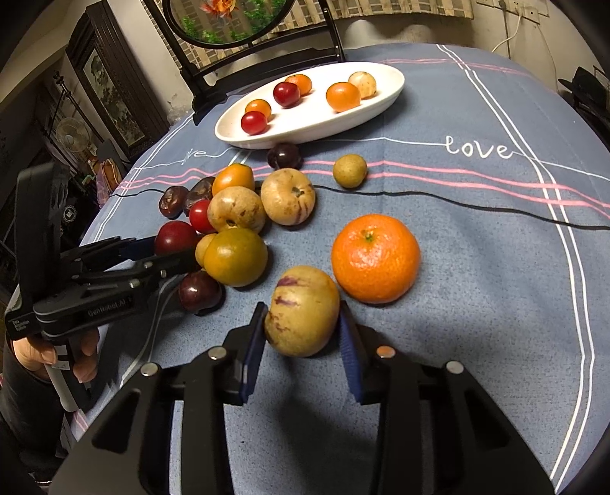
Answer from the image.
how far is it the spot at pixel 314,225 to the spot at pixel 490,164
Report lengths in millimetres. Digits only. 157
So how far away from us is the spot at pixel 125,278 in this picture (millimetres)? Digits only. 112
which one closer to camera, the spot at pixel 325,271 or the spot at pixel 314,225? spot at pixel 325,271
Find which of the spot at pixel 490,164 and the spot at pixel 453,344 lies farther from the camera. spot at pixel 490,164
